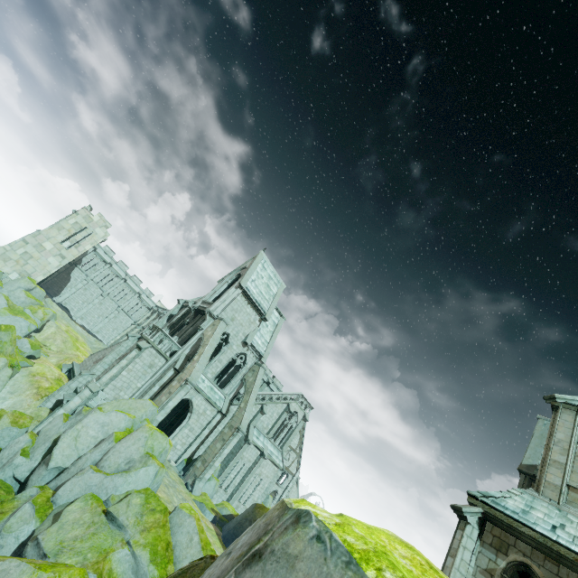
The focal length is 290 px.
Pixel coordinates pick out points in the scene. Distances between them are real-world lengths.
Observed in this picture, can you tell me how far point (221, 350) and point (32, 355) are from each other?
17.9 m

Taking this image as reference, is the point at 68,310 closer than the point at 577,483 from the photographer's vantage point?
No

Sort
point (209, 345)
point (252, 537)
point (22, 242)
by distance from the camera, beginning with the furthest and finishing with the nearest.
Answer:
point (22, 242) > point (209, 345) > point (252, 537)

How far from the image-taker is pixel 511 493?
34.2ft

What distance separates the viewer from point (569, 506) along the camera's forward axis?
984 cm

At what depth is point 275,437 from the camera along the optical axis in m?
38.2

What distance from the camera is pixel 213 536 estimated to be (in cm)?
1848

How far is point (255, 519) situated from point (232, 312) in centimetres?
1702

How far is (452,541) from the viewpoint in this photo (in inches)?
388

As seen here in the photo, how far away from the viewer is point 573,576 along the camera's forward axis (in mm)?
8141

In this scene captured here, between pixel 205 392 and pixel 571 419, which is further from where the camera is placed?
pixel 205 392

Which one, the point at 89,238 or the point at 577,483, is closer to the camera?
the point at 577,483

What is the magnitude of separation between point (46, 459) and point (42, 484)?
1256 mm

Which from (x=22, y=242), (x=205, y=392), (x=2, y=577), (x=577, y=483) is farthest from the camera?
(x=22, y=242)

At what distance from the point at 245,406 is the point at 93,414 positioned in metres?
12.4

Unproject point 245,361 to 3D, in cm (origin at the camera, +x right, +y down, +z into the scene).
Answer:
(-469, 778, 3094)

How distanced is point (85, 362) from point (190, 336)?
38.8 feet

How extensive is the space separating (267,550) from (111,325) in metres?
62.8

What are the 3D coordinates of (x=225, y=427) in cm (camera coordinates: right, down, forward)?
(-578, 1258, 2623)

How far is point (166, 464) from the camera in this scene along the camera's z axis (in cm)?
2420

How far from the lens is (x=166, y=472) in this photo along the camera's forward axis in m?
22.2

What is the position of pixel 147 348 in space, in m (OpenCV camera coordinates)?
(-12.28, 5.14, 25.11)

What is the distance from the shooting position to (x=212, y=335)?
1022 inches
